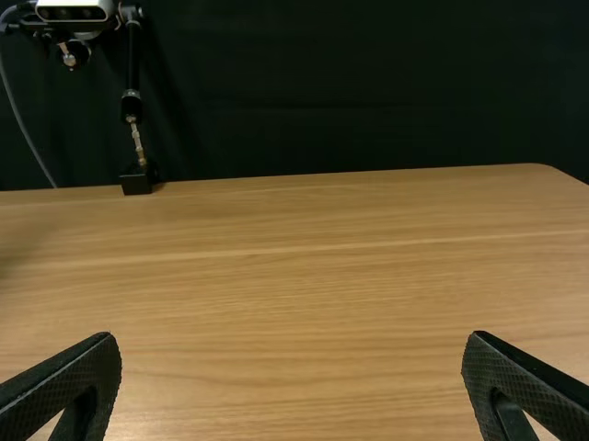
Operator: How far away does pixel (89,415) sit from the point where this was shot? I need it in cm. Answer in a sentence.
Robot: The distance between the lens and pixel (89,415) is 8.3 cm.
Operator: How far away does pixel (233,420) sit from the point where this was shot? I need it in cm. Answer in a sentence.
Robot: The distance between the lens and pixel (233,420) is 24.5 cm.
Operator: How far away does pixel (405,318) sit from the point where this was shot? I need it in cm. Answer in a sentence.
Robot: The distance between the lens and pixel (405,318) is 32.2 cm.
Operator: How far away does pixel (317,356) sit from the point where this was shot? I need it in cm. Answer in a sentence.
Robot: The distance between the lens and pixel (317,356) is 29.0 cm.
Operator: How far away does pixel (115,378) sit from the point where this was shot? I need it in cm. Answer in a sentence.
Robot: The distance between the lens and pixel (115,378) is 9.4 cm.
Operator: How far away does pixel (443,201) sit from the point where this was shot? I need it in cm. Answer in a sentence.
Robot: The distance between the lens and pixel (443,201) is 52.2 cm.
